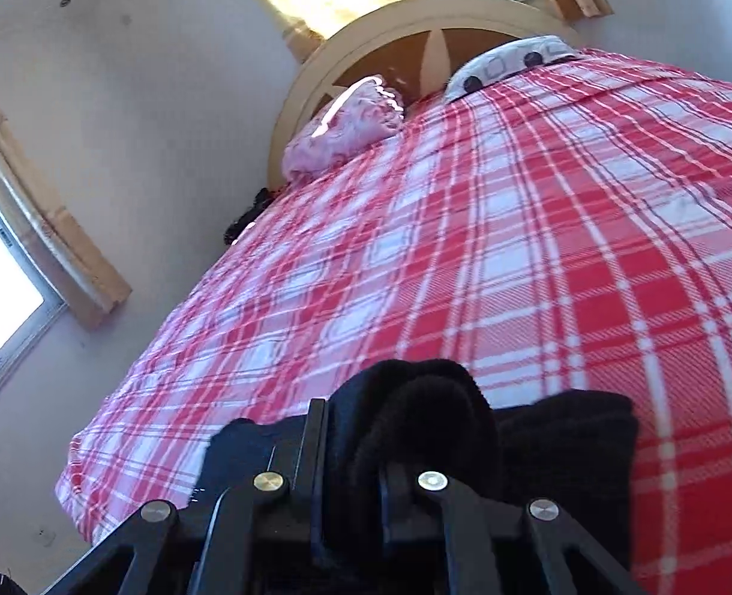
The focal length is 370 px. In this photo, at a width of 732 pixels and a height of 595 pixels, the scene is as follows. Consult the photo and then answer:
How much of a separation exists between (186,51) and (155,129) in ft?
1.970

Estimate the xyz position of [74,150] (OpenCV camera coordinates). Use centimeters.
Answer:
(-161.3, -85.6, 147.1)

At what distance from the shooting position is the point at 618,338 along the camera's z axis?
16.8 centimetres

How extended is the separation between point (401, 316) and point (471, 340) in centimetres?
9.5

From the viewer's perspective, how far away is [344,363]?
0.315 metres

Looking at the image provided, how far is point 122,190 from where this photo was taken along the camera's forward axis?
5.629ft

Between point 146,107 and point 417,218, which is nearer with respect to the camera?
point 417,218

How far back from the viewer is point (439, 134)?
89.9 cm

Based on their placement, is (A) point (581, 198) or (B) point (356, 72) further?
(B) point (356, 72)

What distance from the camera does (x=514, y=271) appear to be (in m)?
0.280

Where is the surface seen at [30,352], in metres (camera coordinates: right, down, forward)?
(-1.464, 0.226, 1.107)

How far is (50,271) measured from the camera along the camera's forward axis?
121.9 cm

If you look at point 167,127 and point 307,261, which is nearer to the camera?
point 307,261

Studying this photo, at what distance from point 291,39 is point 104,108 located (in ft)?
4.201

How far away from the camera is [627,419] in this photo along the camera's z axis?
0.126 meters

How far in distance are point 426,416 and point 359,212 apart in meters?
0.647

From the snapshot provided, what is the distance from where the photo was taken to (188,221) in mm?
2076

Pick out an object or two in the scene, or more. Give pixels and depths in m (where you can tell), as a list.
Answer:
- bed (579, 259): 0.241 m
- pants (424, 409)
